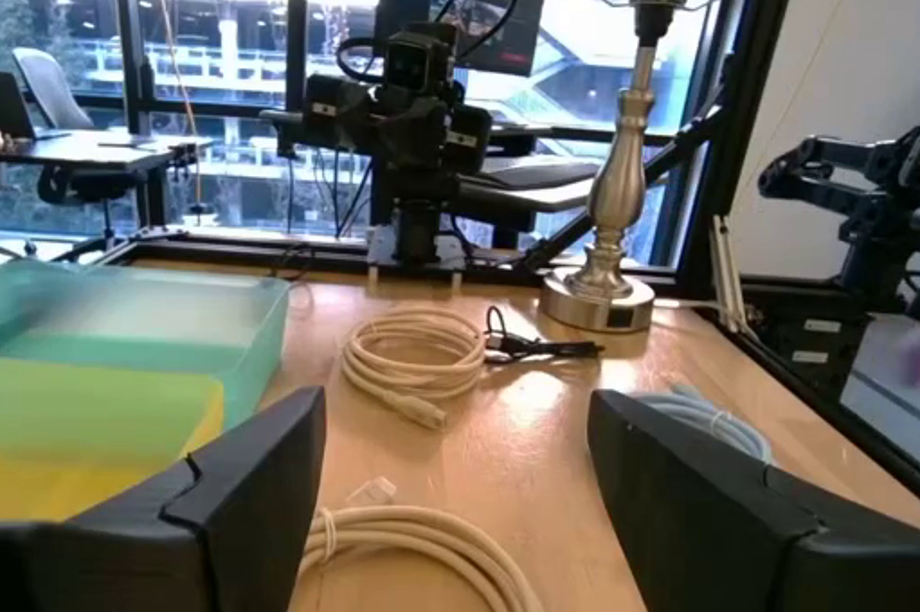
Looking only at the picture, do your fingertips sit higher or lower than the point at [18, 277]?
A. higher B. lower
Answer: B
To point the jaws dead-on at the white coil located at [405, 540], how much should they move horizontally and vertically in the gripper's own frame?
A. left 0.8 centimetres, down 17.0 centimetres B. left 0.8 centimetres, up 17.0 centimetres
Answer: A
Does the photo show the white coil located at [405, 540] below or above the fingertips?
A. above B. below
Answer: B
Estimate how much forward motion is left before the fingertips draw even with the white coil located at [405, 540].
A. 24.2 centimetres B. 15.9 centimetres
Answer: B
